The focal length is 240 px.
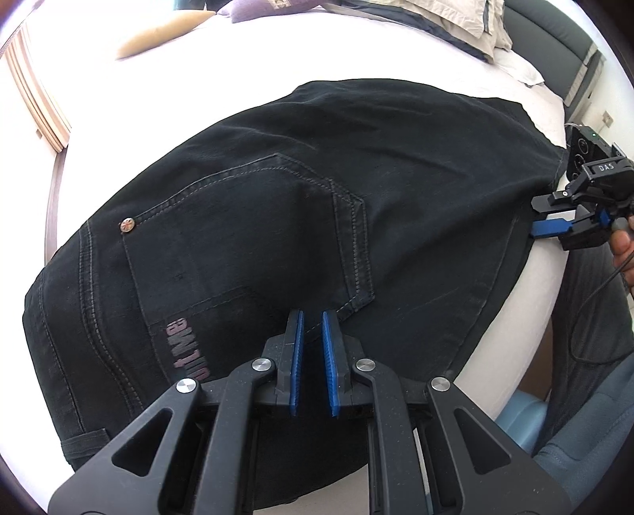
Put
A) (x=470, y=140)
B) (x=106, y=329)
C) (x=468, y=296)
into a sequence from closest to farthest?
1. (x=106, y=329)
2. (x=468, y=296)
3. (x=470, y=140)

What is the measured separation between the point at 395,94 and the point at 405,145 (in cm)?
5.7

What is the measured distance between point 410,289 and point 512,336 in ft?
0.332

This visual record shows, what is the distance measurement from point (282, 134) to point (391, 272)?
11.7 centimetres

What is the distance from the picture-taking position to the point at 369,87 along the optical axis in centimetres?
17.6

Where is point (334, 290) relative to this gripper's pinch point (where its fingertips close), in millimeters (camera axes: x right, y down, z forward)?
(12, -17, 1)

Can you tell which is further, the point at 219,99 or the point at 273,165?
the point at 219,99

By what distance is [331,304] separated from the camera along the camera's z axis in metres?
0.129

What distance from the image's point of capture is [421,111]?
0.170 metres

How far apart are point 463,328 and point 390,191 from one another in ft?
0.328

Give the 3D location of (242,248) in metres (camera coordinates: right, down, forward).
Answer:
(-0.037, -0.005, 0.127)

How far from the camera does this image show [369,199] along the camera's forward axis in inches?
5.73

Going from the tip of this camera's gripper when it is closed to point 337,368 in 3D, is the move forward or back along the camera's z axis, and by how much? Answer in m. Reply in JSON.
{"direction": "back", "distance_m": 0.053}

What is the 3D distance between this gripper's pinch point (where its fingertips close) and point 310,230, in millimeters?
50

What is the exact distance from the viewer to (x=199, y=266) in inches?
4.79

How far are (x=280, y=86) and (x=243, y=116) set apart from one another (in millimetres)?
136

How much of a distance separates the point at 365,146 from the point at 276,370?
0.154m

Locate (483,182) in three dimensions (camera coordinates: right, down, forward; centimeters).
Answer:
(13.9, -6.0, 15.7)

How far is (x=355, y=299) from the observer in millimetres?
131

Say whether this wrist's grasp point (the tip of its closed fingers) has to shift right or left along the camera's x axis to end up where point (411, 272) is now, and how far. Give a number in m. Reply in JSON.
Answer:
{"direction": "right", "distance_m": 0.059}

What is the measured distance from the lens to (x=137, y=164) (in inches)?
7.27

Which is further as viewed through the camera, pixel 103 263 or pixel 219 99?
pixel 219 99

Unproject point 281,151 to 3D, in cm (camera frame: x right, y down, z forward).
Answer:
(-2.0, -7.0, 15.2)

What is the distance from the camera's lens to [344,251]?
5.39 inches

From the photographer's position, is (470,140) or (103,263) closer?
(103,263)

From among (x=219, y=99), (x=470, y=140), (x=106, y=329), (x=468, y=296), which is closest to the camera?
(x=106, y=329)

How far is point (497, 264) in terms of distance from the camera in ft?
0.471
